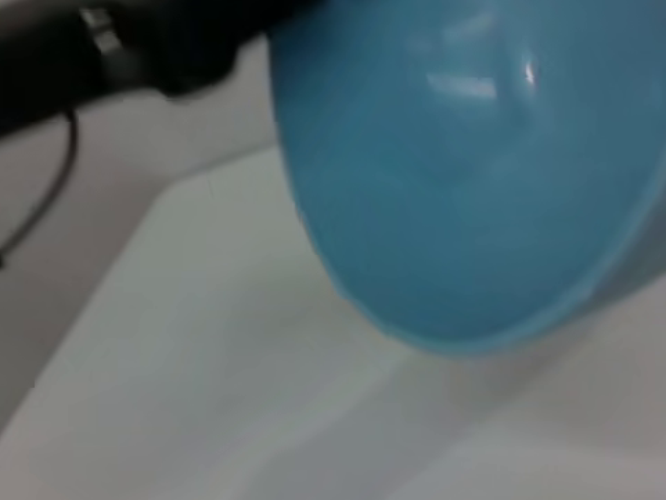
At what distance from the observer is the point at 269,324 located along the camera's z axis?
1.652ft

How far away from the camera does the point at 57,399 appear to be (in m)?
0.677

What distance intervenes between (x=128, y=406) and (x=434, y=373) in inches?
11.09

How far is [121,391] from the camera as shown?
1.955ft

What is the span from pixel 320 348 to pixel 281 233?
0.476 feet

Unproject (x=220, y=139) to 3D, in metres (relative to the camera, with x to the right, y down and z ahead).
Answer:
(-0.096, -0.094, 0.716)

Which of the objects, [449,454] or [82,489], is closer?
[449,454]

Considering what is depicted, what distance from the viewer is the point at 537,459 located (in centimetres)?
29.8

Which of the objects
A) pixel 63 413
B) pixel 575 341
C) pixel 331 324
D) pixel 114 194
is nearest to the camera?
pixel 575 341

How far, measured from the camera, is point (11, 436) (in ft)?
2.289

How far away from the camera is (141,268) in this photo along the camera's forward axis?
0.737m

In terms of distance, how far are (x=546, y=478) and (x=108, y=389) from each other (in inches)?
15.91

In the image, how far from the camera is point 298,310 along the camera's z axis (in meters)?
0.489

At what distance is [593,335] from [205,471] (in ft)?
0.751

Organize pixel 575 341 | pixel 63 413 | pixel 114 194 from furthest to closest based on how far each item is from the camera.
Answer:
pixel 114 194, pixel 63 413, pixel 575 341

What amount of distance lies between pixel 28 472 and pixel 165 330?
151 millimetres

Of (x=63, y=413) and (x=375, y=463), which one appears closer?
(x=375, y=463)

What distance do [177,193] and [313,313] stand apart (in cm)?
36.3

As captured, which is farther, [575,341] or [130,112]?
[130,112]

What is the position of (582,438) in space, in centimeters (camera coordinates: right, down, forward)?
(8.6, 6.5, 29.0)

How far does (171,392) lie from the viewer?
21.16 inches

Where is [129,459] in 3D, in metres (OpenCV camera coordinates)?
(-0.128, 0.131, 0.520)

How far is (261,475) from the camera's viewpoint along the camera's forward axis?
0.409 meters
